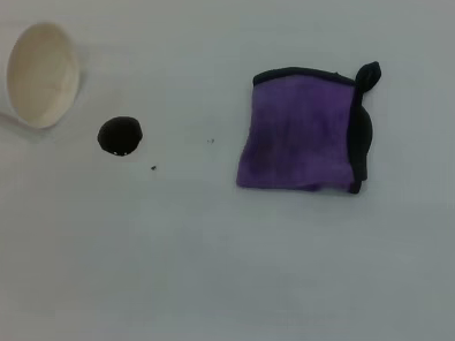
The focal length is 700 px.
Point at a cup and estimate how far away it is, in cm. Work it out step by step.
Location: (19, 70)
Opposite edges: (0, 26), (3, 113)
Apparent span = √((3 − 0)² + (113 − 26)²) = 87 px
Actual span ≈ 7.0 cm
Depth = focal length × actual span / apparent span = 700 × 7.0 / 87 = 56.3 cm
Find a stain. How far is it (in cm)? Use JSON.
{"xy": [119, 137], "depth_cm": 60.9}
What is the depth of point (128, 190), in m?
0.580
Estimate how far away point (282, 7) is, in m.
0.683
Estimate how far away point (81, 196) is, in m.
0.580
